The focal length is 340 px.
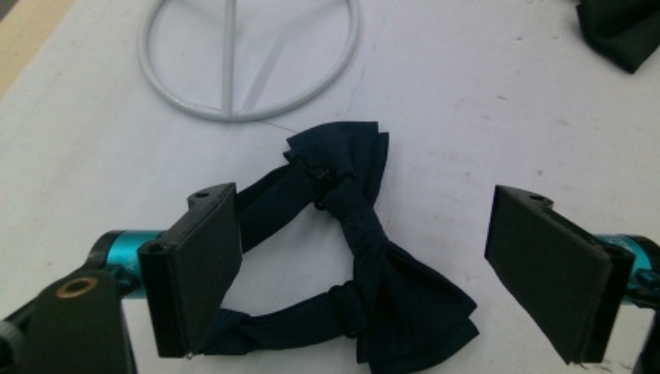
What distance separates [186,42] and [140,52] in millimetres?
27

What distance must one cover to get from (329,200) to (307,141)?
1.38 inches

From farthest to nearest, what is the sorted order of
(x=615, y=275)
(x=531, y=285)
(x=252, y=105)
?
(x=252, y=105), (x=531, y=285), (x=615, y=275)

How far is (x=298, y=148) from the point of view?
0.545 feet

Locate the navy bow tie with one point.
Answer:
(374,265)

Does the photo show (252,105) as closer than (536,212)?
No

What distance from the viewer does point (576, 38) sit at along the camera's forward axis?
190 mm

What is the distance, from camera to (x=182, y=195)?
6.94 inches

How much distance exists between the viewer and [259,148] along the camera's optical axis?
0.597ft

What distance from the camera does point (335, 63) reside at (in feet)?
0.635

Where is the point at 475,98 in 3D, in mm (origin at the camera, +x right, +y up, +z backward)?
(79, 48, -182)

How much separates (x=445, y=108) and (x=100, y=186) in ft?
0.627

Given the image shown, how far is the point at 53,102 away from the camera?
0.202 metres

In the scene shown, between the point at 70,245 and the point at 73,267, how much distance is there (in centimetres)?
1.2

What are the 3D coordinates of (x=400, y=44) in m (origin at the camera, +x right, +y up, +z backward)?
(0.041, 0.083, -0.197)

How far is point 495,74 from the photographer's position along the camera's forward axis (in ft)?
0.610

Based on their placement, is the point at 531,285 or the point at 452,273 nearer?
the point at 531,285

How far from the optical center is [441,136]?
0.176 m
